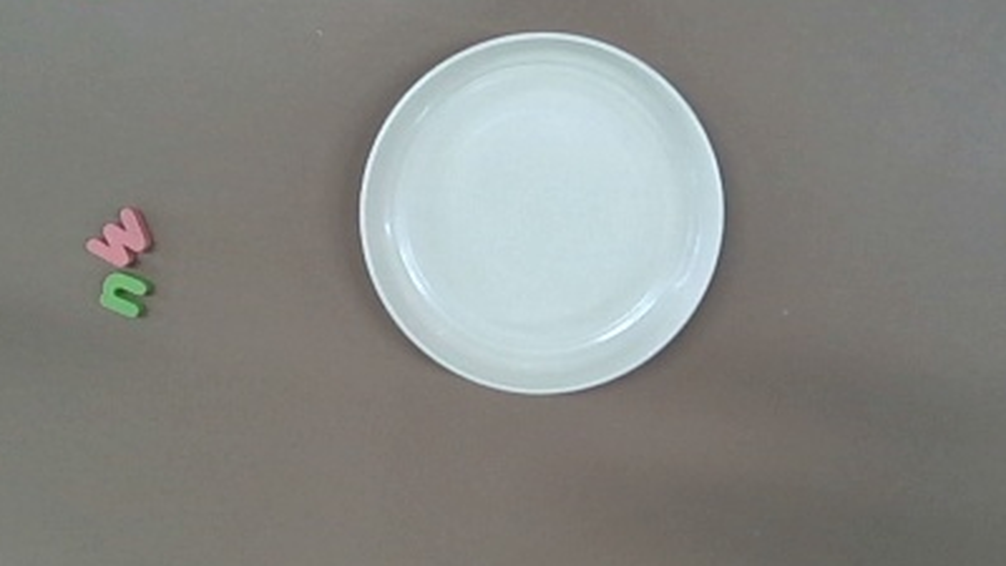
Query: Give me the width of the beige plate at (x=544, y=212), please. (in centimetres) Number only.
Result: 20.1
